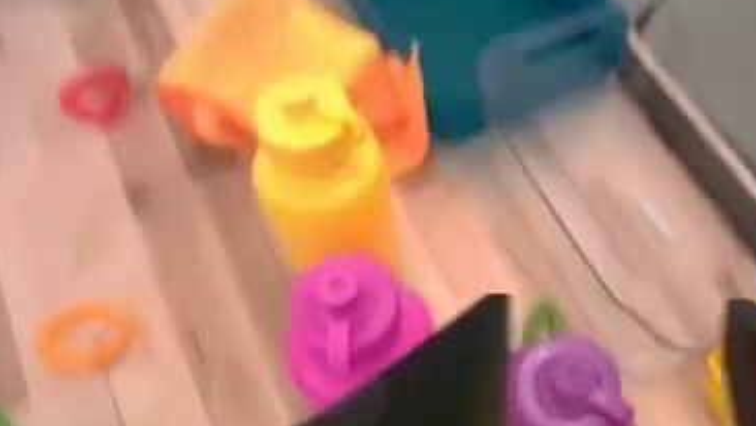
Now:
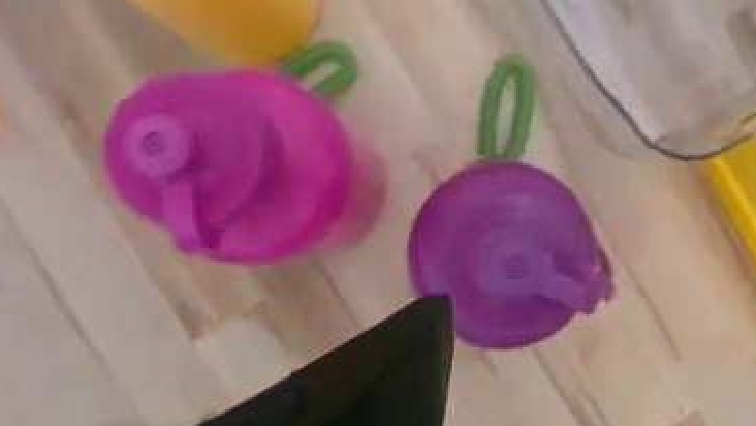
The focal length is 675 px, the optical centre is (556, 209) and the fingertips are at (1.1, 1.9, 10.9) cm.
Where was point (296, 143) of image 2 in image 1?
[408, 311]
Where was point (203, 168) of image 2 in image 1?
[359, 308]
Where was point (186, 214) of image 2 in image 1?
[344, 339]
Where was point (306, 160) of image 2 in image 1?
[412, 327]
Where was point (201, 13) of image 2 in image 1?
[334, 248]
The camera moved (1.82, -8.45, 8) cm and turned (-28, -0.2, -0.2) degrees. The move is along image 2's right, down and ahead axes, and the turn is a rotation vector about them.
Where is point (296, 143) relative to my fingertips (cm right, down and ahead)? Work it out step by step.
In image 1: (408, 311)
Lens distortion: small
With the camera's turn undone = (408, 311) rotated by (28, 0.2, 0.2) degrees = (404, -29)
Shift in y = -29 - 143 = -172 px
Pixels from centre = -29 - 209 = -238 px
Depth = (focal length * move down - pixels from centre * move ahead) / shift = (675 * (-8.45) - (-238) * 8) / (-172) = (-5703.75 - (-1904)) / (-172) = -3799.75 / (-172) = 22.1 cm
Right of the camera = (x - centre x) * depth / focal length = (296 - 556) * 22.1 / 675 = -8.5 cm
Down from the camera = (y - centre y) * depth / focal length = (143 - 209) * 22.1 / 675 = -2.2 cm
Offset = (right, down, depth) - fingertips = (-8.5, -2.2, 22.1) - (1.1, 1.9, 10.9) = (-9.6, -4.1, 11.2) cm
Between the fingers? no
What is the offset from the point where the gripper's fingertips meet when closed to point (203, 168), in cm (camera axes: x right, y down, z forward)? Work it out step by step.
In image 1: (359, 308)
Lens distortion: small
With the camera's turn undone = (359, 308) rotated by (28, 0.2, 0.2) degrees = (352, -33)
Shift in y = -33 - 168 = -201 px
Pixels from centre = -33 - 209 = -242 px
Depth = (focal length * move down - pixels from centre * move ahead) / shift = (675 * (-8.45) - (-242) * 8) / (-201) = (-5703.75 - (-1936)) / (-201) = -3767.75 / (-201) = 18.7 cm
Right of the camera = (x - centre x) * depth / focal length = (203 - 556) * 18.7 / 675 = -9.8 cm
Down from the camera = (y - centre y) * depth / focal length = (168 - 209) * 18.7 / 675 = -1.1 cm
Offset = (right, down, depth) - fingertips = (-9.8, -1.1, 18.7) - (1.1, 1.9, 10.9) = (-10.9, -3.0, 7.8) cm
Between the fingers? no
